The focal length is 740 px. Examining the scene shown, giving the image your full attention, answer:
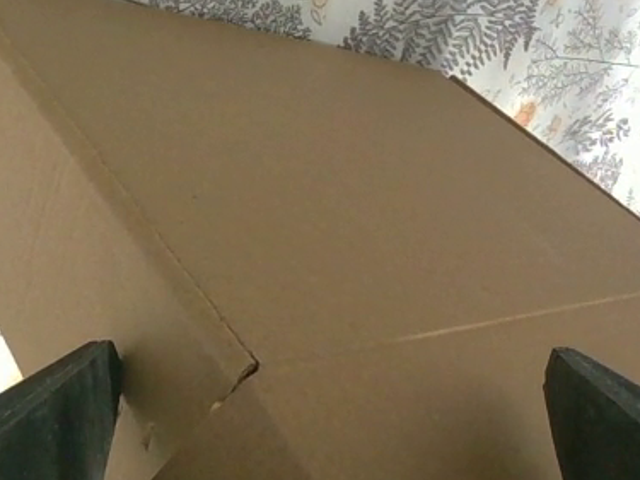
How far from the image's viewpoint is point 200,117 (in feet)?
0.679

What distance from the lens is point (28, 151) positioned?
0.179 meters

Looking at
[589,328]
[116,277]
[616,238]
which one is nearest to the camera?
[116,277]

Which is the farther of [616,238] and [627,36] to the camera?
[627,36]

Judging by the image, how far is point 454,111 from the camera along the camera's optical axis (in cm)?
34.3

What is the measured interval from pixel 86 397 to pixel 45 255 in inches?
2.29

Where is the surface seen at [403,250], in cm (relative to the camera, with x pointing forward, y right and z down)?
(18.8, 2.2, 0.3)

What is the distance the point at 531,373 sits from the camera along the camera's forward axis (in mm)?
163

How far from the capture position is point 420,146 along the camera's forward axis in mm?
273

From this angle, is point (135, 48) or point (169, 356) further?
point (135, 48)

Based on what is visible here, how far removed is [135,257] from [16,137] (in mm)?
62

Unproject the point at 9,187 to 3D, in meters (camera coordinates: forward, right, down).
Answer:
(0.187, -0.078, -0.013)

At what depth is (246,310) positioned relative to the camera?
0.451 ft

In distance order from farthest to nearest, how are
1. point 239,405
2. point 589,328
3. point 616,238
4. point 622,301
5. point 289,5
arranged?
point 289,5 → point 616,238 → point 622,301 → point 589,328 → point 239,405

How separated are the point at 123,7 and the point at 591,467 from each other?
220mm

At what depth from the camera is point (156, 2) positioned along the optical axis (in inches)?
11.19

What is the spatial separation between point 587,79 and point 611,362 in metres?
0.380

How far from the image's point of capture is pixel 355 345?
0.470ft

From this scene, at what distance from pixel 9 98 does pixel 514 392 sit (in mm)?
141

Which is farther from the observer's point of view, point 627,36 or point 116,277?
point 627,36

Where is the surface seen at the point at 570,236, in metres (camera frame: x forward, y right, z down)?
(0.255, 0.089, -0.001)

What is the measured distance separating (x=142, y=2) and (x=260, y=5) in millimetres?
54

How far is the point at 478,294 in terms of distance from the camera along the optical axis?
0.185m
